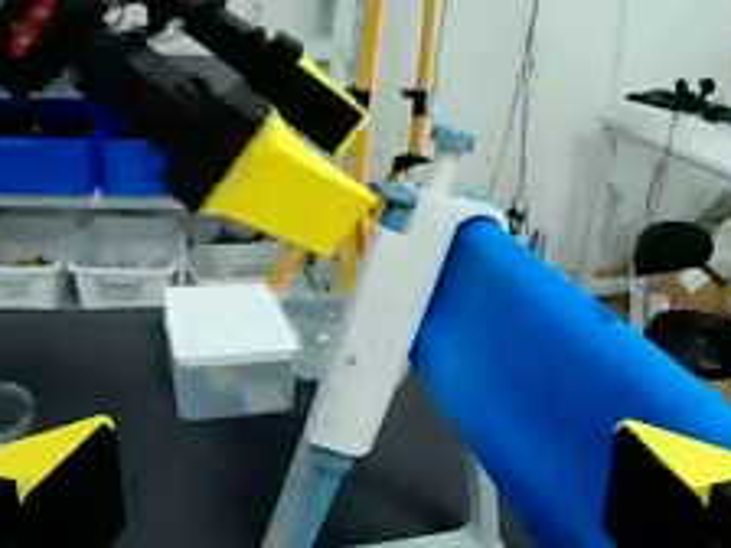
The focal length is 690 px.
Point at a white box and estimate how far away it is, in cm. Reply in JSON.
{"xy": [230, 331], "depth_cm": 56.7}
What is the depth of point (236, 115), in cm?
16.3
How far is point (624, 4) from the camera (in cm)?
266.1
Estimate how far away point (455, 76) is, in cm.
251.4
